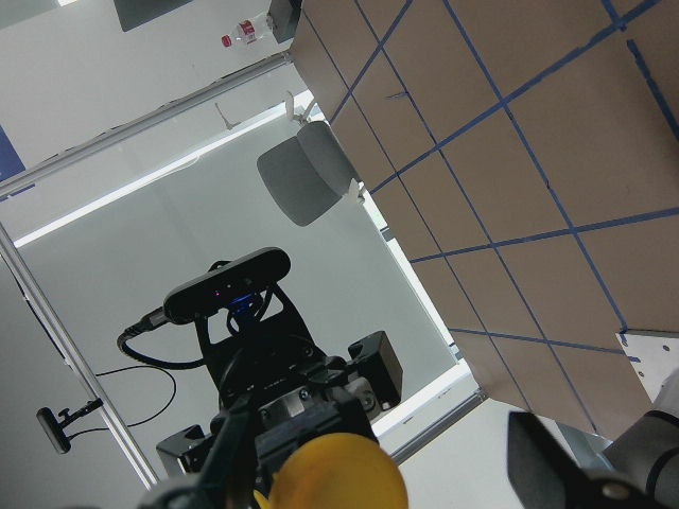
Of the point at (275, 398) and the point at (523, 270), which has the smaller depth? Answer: The point at (275, 398)
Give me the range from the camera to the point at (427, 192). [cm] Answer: About 118.3cm
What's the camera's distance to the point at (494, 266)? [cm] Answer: About 108.6cm
